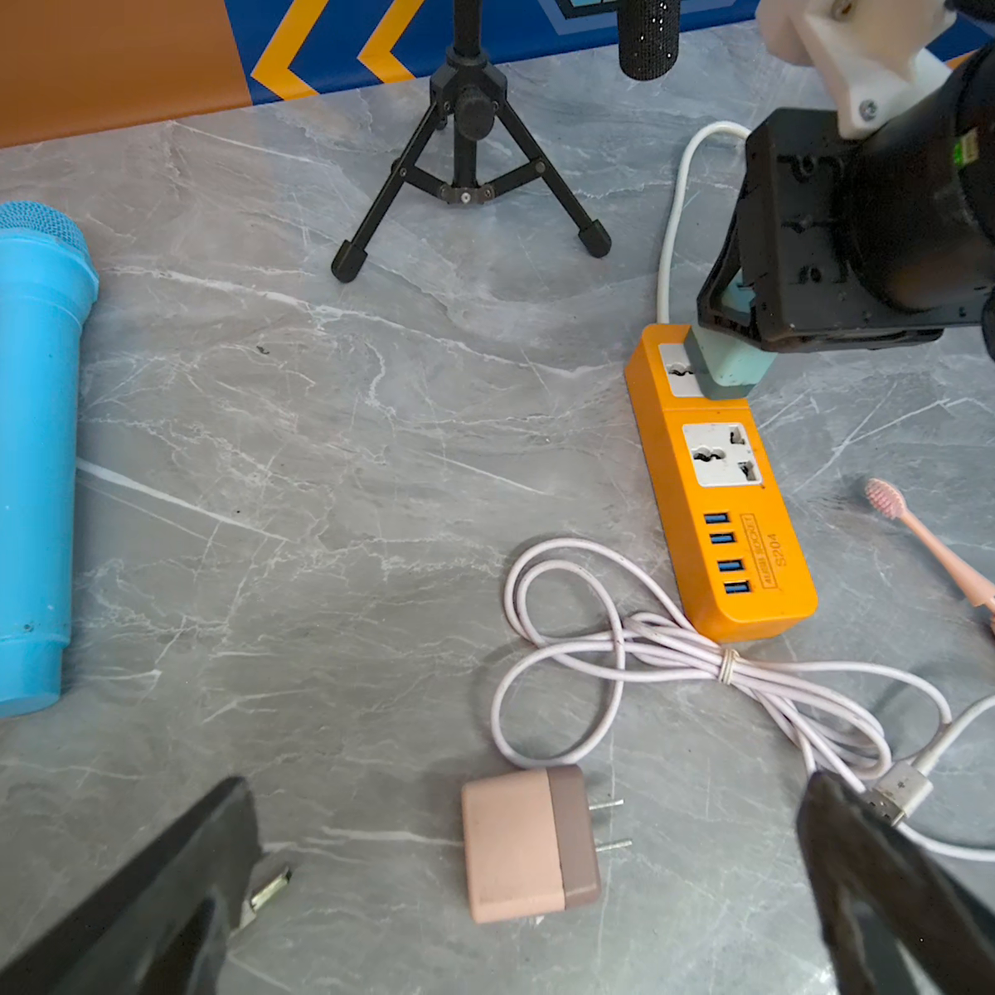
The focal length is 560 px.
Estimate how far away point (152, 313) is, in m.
0.31
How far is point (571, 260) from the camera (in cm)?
37.0
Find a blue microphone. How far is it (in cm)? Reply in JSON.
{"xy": [31, 271], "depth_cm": 26.2}
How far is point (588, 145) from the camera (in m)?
0.43
